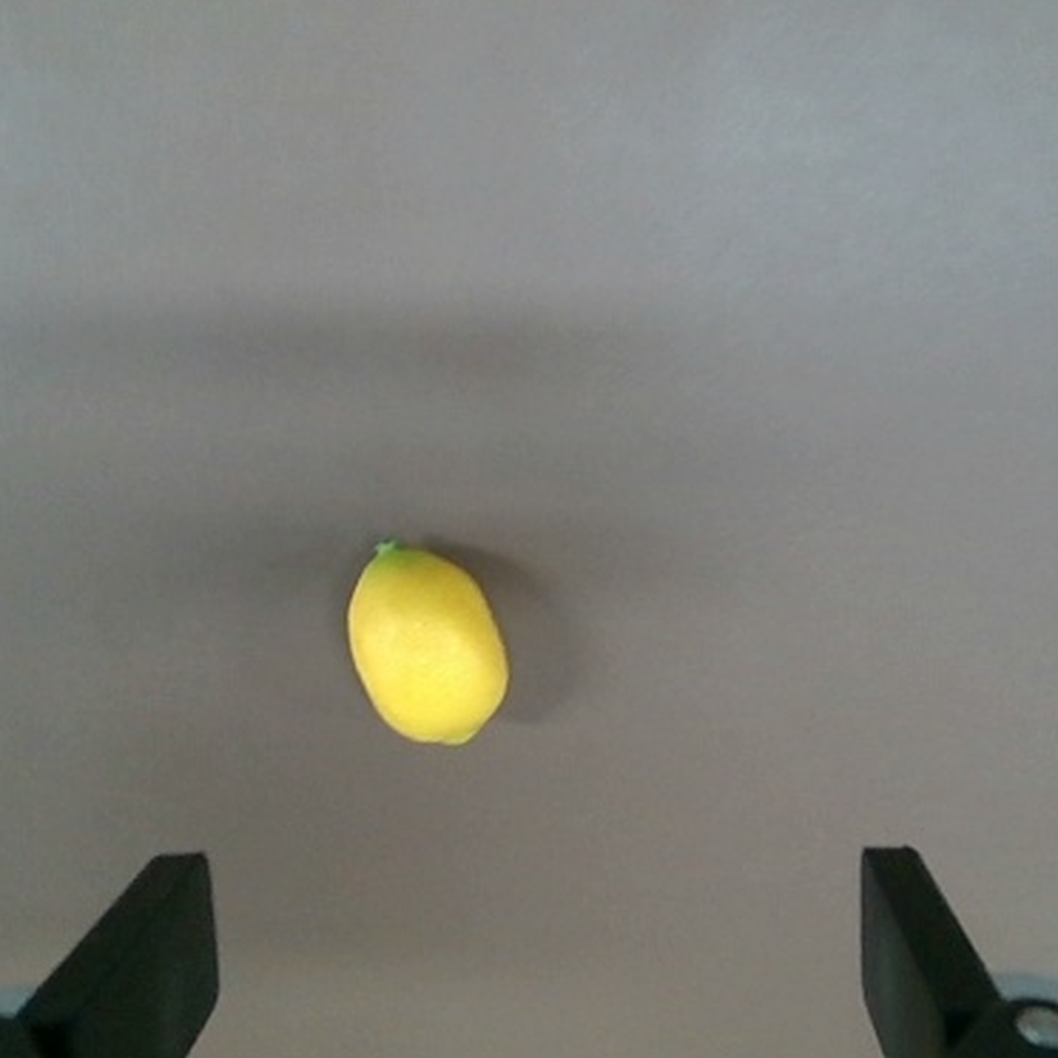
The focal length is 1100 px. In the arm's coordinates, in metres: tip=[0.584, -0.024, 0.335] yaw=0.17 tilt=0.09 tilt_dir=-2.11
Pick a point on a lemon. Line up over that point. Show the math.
Lemon: at (425, 638)
Going straight down, the gripper lands at: (625, 461)
Gap right in the picture ≈ -0.080 m
Gap up in the picture ≈ -0.063 m
Picture right, in the arm's axes = (cos(yaw), sin(yaw)) = (cos(0.17), sin(0.17)) = (0.986, 0.169)
Picture up, in the arm's axes = (-sin(yaw), cos(yaw)) = (-0.169, 0.986)
Move = gap right · picture right + gap up · picture up = -0.080 · (0.986, 0.169) + (-0.063) · (-0.169, 0.986) = (-0.068, -0.076) m
New position = tip + move = (0.584, -0.024) + (-0.068, -0.076) = (0.516, -0.100) m
Distance to move = √((-0.068)² + (-0.076)²) = 0.102 m
Already lined up (within 0.02 m)? 0.102 ≥ 0.02, so no
